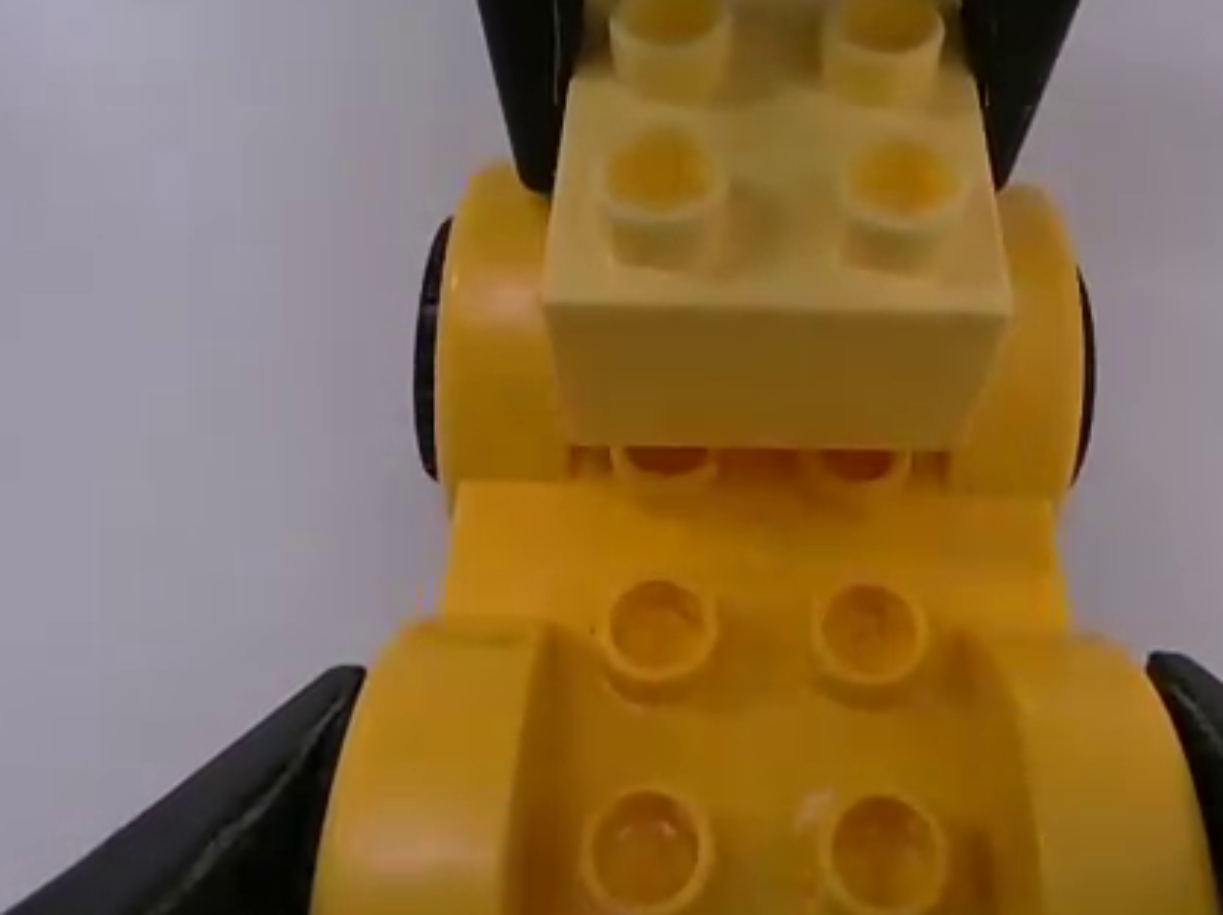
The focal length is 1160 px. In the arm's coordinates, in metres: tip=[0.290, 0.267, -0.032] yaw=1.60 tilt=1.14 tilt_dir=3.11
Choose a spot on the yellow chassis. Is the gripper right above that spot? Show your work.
Yellow chassis: at (752, 561)
Where the gripper would land: (762, 728)
Gap right in the picture ≈ -0.002 m
Gap up in the picture ≈ 0.011 m
Picture right, in the arm's axes = (cos(yaw), sin(yaw)) = (cos(1.60), sin(1.60)) = (-0.029, 1.000)
Picture up, in the arm's axes = (-sin(yaw), cos(yaw)) = (-1.000, -0.029)
Move = gap right × picture right + gap up × picture up = -0.002 × (-0.029, 1.000) + 0.011 × (-1.000, -0.029) = (-0.011, -0.002) m
Goal = tip + move = (0.290, 0.267) + (-0.011, -0.002) = (0.279, 0.265) m
Distance to move = √((-0.011)² + (-0.002)²) = 0.011 m
Lined up (within 0.02 m)? 0.011 < 0.02, so yes
